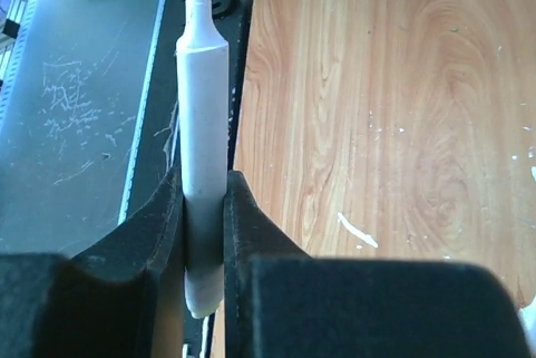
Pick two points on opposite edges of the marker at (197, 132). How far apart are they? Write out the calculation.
Real size ≈ 1.2 cm
Edges: (179, 133), (227, 131)
Apparent size = √((227 - 179)² + (133 - 131)²) = 48 px
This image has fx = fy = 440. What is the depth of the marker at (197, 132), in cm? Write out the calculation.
Distance = focal length × real size / apparent size = 440 × 1.2 / 48 = 11.0 cm
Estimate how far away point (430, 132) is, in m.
0.277
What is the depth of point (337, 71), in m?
0.335
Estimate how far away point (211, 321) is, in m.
0.334
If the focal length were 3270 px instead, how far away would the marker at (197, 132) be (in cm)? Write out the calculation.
Distance = focal length × real size / apparent size = 3270 × 1.2 / 48 = 81.8 cm
